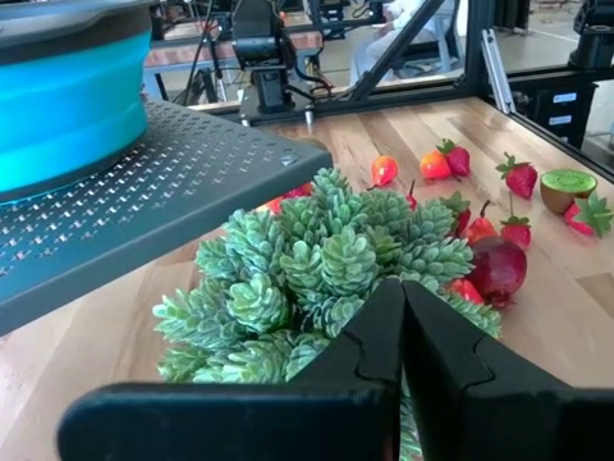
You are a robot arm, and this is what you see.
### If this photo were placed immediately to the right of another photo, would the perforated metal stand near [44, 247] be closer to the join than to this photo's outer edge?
yes

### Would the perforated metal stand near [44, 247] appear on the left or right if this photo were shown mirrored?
right

